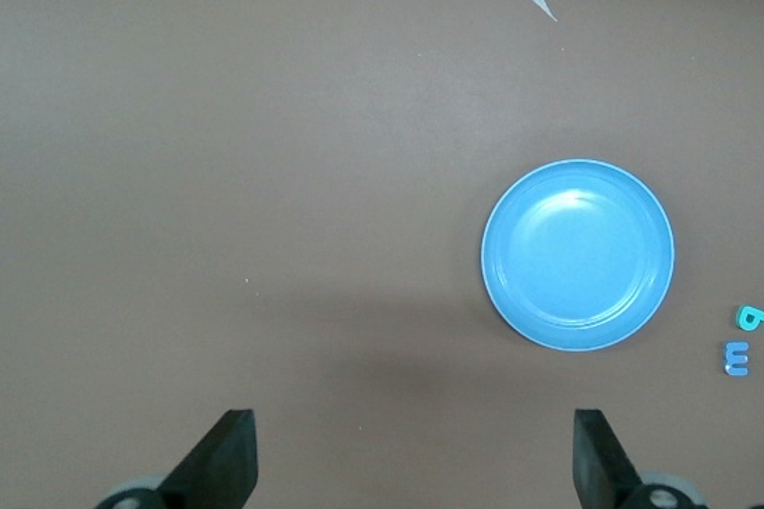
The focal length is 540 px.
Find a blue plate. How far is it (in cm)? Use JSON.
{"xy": [577, 253], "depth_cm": 56.4}
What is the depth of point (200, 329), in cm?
58.0
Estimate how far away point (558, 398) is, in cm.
58.1
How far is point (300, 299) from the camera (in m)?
0.58
